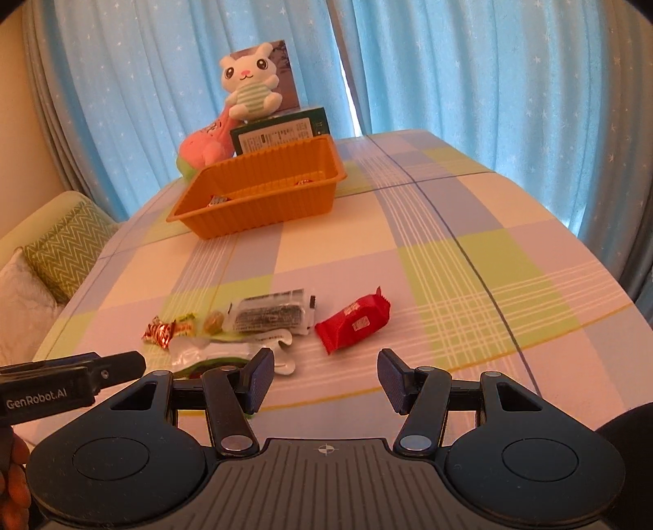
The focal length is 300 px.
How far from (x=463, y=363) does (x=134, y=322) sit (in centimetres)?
37.0

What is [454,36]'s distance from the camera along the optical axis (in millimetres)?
590

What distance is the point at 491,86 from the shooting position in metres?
0.637

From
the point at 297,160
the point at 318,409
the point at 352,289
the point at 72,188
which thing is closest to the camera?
the point at 318,409

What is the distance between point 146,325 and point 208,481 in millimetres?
341

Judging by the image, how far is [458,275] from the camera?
0.289 meters

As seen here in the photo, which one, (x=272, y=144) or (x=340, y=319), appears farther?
(x=272, y=144)

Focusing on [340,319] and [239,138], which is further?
[239,138]

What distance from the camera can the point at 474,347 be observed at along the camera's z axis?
0.222m

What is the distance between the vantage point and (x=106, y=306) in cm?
37.5

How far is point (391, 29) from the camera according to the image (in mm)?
636

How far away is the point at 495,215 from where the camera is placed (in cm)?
36.0

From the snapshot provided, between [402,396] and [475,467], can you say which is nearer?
[475,467]

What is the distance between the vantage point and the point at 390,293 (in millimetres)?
291

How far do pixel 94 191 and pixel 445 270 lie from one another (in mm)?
1641

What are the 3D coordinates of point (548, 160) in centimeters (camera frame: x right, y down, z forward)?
(70.1, -38.1, 71.2)

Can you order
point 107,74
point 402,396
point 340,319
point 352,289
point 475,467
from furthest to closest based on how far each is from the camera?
1. point 107,74
2. point 352,289
3. point 340,319
4. point 402,396
5. point 475,467

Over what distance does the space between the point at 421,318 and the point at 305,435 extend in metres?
0.140

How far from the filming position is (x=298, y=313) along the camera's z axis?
267 mm

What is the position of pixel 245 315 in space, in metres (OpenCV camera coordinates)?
(-0.074, 0.032, 0.276)

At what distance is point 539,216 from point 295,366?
370 mm

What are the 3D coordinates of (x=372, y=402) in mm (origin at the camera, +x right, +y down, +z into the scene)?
(34, 87, 206)

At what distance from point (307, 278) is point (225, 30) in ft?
3.005
